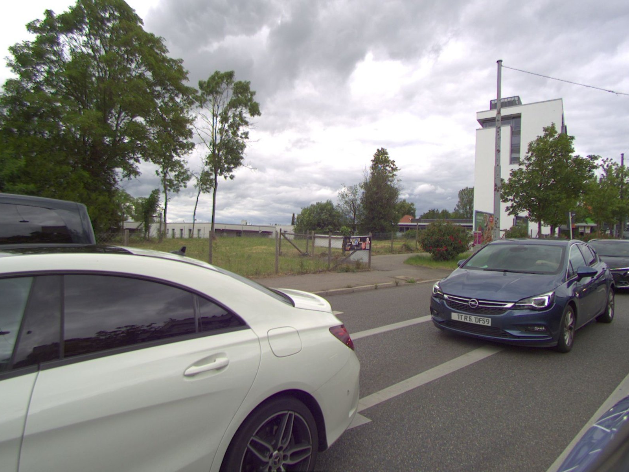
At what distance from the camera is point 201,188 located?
40270 mm

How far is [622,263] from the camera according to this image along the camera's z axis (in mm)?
10797

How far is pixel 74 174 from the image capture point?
21.7 meters

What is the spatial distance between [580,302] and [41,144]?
24491 mm

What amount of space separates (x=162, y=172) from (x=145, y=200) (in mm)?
12246

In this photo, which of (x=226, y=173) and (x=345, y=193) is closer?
(x=226, y=173)

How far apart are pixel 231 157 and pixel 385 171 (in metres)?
39.5

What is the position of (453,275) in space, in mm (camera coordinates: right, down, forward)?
(2167, 596, 6229)

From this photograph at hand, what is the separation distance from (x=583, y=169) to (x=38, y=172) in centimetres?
3193

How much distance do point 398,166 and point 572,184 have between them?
4271 cm

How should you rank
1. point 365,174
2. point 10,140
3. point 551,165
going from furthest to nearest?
point 365,174 → point 551,165 → point 10,140

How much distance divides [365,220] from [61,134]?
4420 cm

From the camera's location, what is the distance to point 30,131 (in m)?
21.9

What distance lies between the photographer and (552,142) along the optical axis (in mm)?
26360

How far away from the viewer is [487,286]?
5.43 m

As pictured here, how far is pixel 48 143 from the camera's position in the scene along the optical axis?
20.8 meters

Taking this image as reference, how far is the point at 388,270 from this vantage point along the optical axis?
48.9 ft

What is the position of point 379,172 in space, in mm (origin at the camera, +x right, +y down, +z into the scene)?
(11041, -10270, 66785)

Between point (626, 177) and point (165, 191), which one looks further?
point (626, 177)

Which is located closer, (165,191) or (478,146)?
(165,191)

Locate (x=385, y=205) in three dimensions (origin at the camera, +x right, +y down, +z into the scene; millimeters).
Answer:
(10607, -4409, 59374)

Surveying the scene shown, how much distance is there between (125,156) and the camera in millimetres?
27817

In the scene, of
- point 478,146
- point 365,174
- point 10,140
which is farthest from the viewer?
point 478,146
